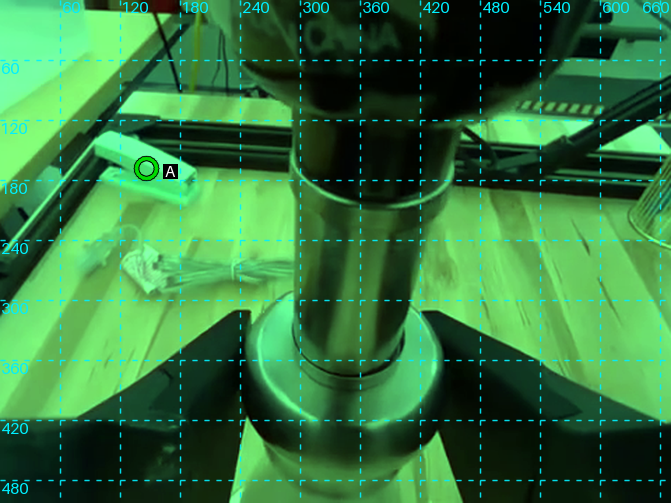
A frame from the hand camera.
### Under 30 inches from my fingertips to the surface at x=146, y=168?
yes

